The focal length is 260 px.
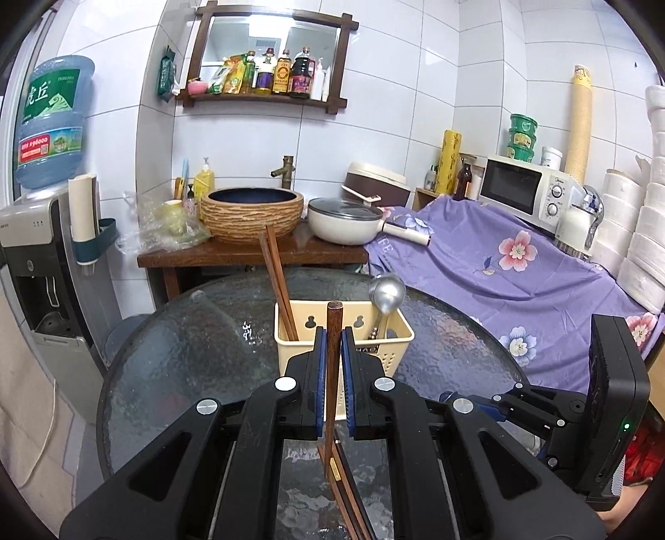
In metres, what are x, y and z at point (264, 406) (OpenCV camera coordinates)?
(-0.020, 0.041, 0.067)

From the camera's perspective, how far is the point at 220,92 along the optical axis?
78.0 centimetres

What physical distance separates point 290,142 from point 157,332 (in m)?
0.972

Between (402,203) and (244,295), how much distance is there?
0.835m

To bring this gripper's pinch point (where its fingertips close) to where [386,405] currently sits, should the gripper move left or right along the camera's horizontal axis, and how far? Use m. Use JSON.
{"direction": "right", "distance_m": 0.018}

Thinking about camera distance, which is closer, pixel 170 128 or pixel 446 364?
pixel 446 364

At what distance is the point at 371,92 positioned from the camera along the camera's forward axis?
104.2 centimetres

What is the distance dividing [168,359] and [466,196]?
127.3 centimetres

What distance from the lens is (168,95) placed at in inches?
23.64

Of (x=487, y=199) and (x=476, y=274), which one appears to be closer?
(x=476, y=274)

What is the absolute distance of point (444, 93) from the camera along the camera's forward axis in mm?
1127

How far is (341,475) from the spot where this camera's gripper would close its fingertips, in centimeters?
22.5

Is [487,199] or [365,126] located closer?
[487,199]

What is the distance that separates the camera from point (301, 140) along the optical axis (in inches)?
42.02

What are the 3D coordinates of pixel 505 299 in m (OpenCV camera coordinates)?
(0.582, 0.103, 0.713)

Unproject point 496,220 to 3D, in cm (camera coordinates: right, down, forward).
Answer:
(67.2, -19.5, 87.9)

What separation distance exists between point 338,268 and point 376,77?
0.982 metres

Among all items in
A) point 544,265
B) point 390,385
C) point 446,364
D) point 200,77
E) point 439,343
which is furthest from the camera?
point 200,77

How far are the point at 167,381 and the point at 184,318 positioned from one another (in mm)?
165

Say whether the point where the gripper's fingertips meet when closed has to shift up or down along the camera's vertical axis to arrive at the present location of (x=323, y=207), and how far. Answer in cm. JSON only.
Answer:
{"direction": "up", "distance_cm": 25.0}

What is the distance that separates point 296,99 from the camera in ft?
2.933

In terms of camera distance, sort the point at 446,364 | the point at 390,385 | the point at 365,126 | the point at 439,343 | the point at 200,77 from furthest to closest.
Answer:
the point at 365,126
the point at 200,77
the point at 439,343
the point at 446,364
the point at 390,385

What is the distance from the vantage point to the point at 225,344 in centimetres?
40.8

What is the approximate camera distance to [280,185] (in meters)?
1.129

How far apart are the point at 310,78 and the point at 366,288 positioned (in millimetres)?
883

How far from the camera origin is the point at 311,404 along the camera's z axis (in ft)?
0.241

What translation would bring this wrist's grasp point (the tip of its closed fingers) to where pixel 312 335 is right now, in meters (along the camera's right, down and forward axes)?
(-0.023, 0.046, 0.176)
